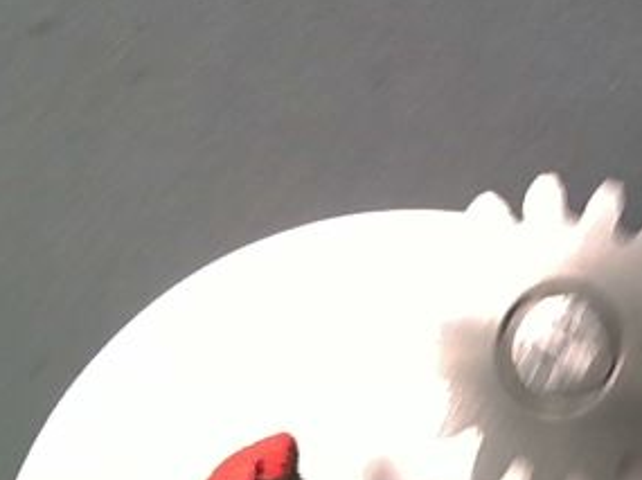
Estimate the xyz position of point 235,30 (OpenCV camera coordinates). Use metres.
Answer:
(-0.014, -0.036, 0.153)

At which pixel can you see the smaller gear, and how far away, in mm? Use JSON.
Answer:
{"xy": [571, 354], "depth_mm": 119}

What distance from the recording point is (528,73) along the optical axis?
143mm

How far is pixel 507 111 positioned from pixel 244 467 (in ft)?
0.270

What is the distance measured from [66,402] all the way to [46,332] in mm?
14

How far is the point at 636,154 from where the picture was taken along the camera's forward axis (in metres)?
0.139

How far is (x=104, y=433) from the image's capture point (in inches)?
5.78

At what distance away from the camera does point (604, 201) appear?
0.448 ft

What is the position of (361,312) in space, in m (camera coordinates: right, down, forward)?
(0.007, 0.011, 0.138)

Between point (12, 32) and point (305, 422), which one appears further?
point (12, 32)

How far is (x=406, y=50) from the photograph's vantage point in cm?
14.7

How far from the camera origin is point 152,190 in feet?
0.505

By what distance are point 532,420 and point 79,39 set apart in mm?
102

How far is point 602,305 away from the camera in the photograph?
12.2 cm

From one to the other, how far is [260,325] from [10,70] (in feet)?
0.214

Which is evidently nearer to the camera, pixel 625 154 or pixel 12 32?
pixel 625 154

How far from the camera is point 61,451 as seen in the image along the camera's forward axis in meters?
0.148
